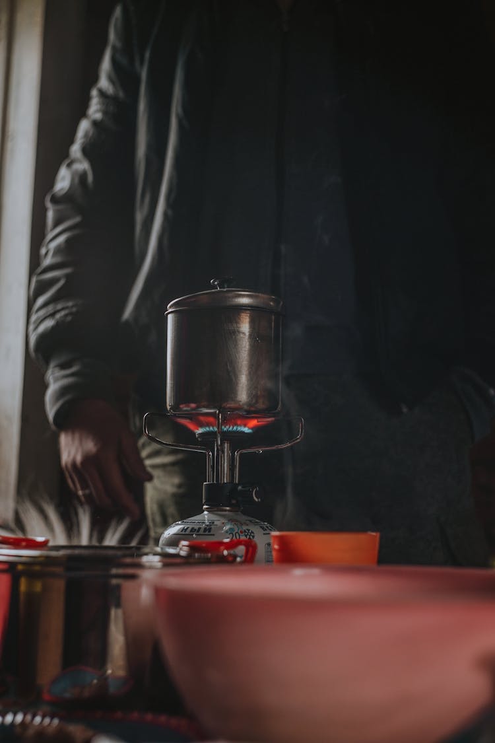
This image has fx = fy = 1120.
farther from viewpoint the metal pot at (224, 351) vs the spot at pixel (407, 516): The spot at pixel (407, 516).
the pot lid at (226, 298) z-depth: 1161 millimeters.
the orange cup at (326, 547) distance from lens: 842 millimeters.
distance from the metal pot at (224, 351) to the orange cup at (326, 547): 345 millimeters.
